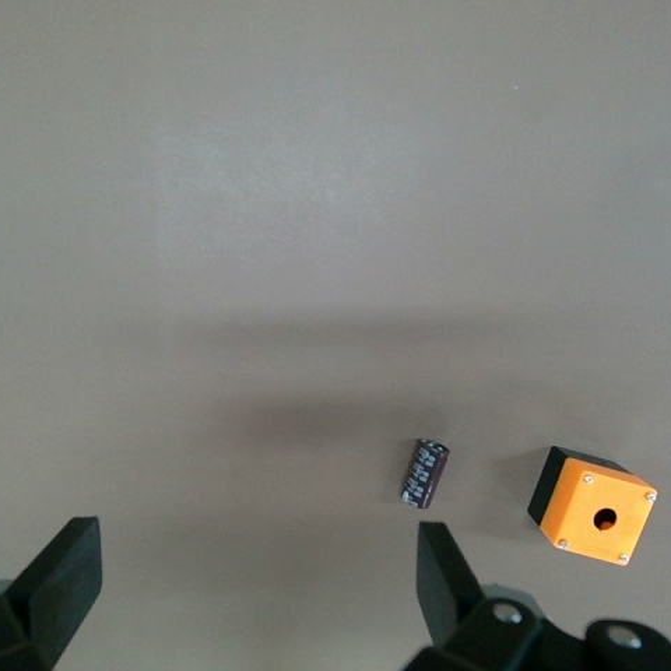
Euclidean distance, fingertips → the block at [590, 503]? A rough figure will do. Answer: about 433 millimeters
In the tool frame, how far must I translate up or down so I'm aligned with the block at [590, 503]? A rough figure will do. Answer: 128 millimeters down
